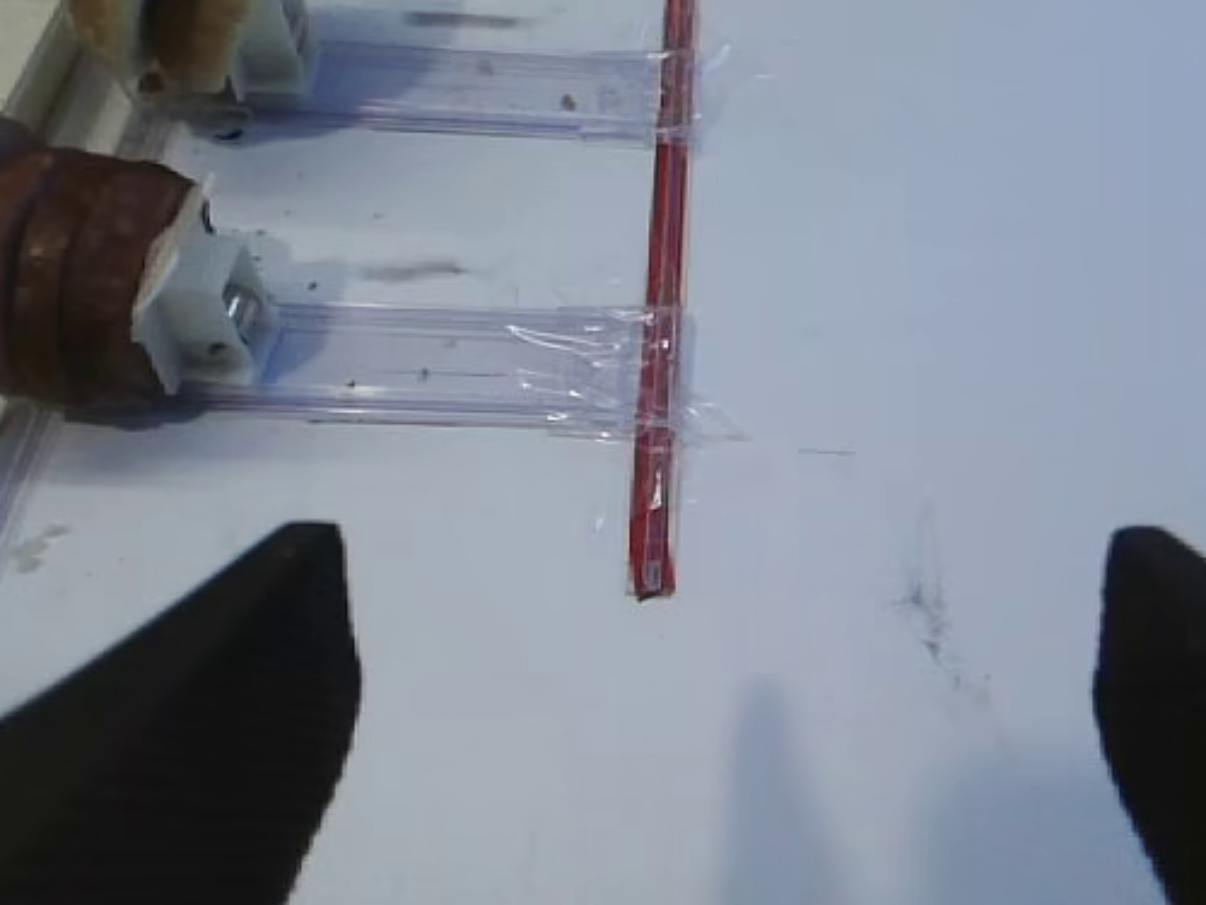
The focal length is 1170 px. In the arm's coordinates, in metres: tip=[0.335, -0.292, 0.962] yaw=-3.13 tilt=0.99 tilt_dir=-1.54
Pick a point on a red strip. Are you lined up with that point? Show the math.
Red strip: at (654, 483)
Where the gripper would land if it went straight down: (736, 893)
Offset right in the image ≈ -0.022 m
Offset up in the image ≈ 0.098 m
Image right, in the arm's axes = (cos(yaw), sin(yaw)) = (cos(-3.13), sin(-3.13)) = (-1.000, -0.012)
Image up, in the arm's axes = (-sin(yaw), cos(yaw)) = (0.012, -1.000)
Move = offset right × image right + offset up × image up = -0.022 × (-1.000, -0.012) + 0.098 × (0.012, -1.000) = (0.023, -0.098) m
Goal = tip + move = (0.335, -0.292) + (0.023, -0.098) = (0.358, -0.390) m
Length of the move = √(0.023² + (-0.098)²) = 0.101 m
Lined up (within 0.02 m)? 0.101 ≥ 0.02, so no
